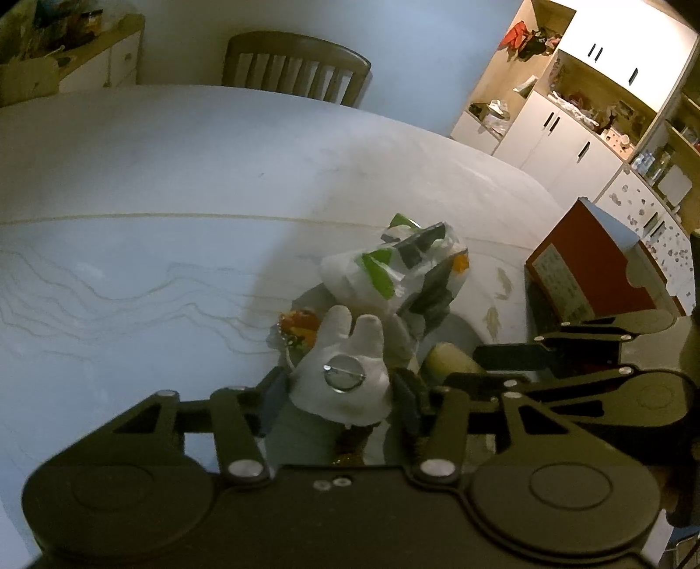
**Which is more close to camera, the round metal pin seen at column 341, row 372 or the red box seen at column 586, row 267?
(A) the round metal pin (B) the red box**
A

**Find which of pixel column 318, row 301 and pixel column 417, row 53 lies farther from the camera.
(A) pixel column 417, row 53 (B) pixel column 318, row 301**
A

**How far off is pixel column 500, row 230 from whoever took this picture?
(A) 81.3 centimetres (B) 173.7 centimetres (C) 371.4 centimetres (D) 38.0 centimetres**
D

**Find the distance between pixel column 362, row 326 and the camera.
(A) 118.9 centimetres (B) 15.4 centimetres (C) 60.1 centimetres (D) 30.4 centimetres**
B

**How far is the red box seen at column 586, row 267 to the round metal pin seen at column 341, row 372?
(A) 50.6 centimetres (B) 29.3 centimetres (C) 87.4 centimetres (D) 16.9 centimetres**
B

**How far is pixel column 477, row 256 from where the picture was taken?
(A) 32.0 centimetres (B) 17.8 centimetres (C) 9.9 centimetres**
A

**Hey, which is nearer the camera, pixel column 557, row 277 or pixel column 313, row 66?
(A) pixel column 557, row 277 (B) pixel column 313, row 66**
A

